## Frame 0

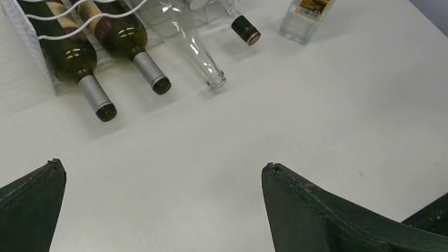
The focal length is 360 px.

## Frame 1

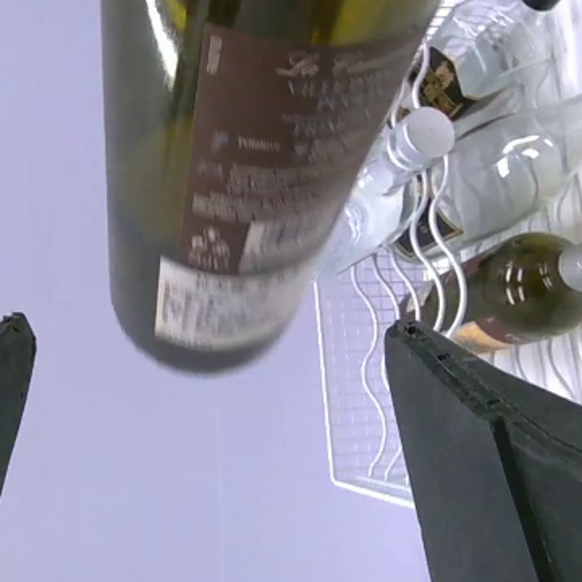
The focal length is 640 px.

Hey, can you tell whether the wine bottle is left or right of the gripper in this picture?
right
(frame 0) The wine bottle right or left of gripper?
left
